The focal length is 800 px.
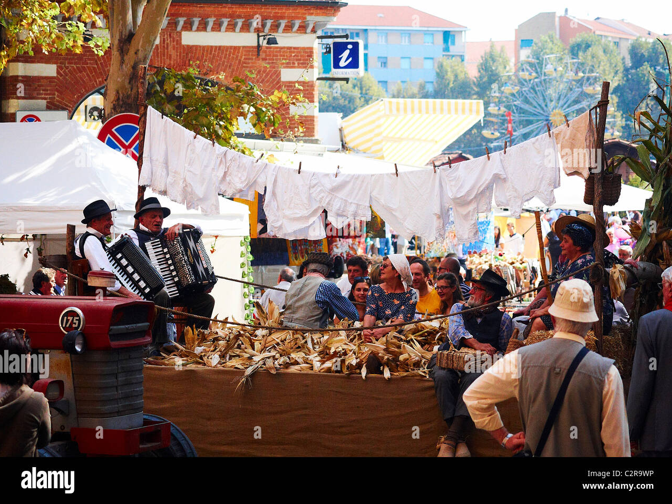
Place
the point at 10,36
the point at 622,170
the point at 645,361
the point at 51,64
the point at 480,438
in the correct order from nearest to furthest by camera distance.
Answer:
the point at 645,361 < the point at 480,438 < the point at 10,36 < the point at 51,64 < the point at 622,170

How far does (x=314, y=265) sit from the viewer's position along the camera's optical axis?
876cm

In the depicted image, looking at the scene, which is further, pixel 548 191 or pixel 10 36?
pixel 10 36

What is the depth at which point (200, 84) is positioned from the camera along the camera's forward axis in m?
13.1

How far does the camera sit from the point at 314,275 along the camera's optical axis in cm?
863

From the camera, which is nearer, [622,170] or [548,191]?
[548,191]

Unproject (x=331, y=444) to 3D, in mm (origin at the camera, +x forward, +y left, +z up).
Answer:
(7063, 42, -1700)

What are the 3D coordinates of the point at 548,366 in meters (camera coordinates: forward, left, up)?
(4.33, -1.15, -0.62)

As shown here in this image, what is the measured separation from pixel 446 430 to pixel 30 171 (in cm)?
667

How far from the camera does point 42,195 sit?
32.6ft

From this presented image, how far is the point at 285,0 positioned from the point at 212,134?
7680 mm

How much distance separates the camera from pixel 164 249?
8.58 meters

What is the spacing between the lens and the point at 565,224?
24.7 feet

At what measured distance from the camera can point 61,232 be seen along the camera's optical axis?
969 centimetres

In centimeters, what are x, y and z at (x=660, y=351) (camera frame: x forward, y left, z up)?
(557, -227, -70)

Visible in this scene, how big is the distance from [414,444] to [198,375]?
2085 mm

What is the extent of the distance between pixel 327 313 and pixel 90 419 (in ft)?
11.6

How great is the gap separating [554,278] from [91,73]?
1360 cm

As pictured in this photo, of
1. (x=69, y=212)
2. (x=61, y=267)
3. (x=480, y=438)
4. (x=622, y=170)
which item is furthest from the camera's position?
(x=622, y=170)

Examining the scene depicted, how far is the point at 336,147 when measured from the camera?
20.7 meters

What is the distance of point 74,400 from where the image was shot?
5499 millimetres

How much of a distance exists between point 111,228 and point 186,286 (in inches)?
72.0
